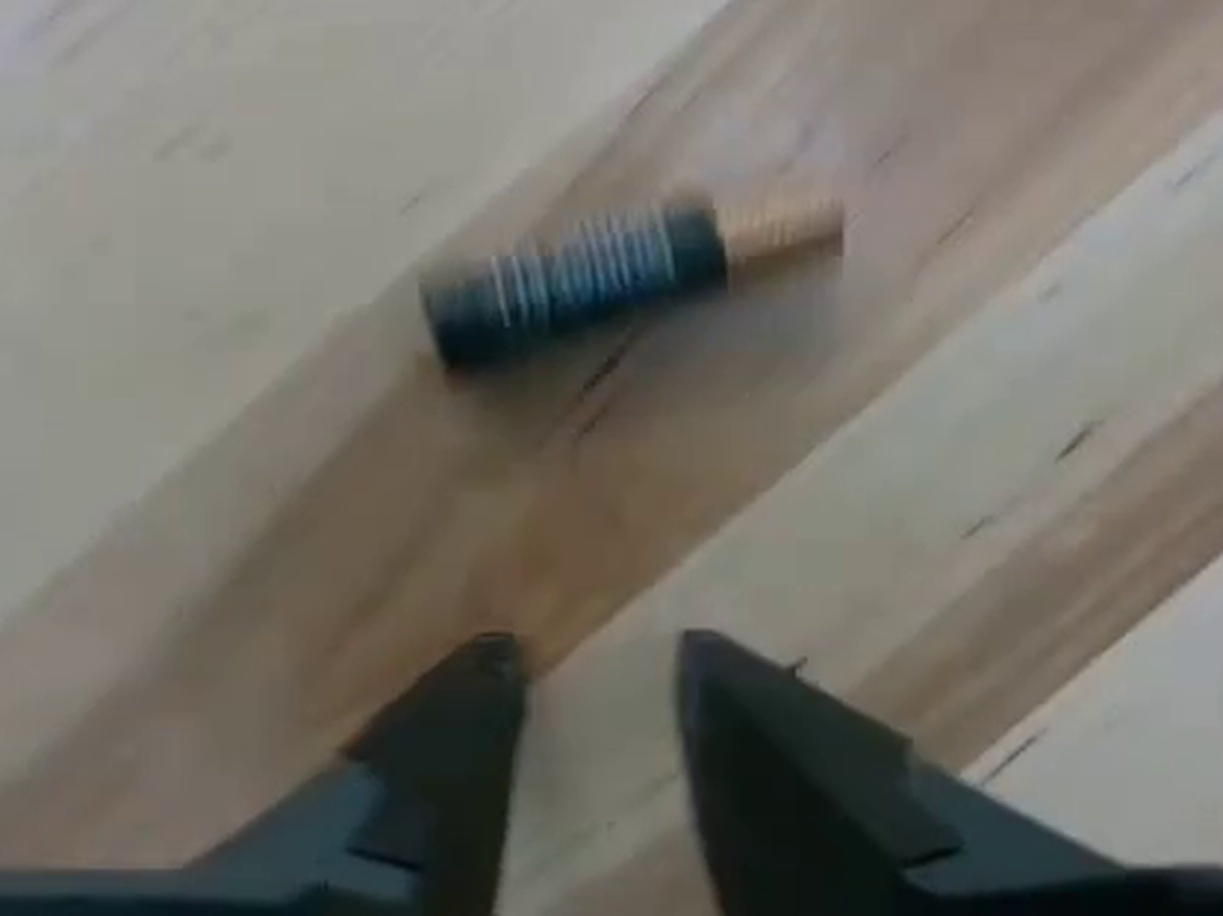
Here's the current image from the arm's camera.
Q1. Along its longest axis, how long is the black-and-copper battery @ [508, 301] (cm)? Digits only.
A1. 4.5

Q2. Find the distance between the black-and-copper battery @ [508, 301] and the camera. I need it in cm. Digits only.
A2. 9.7

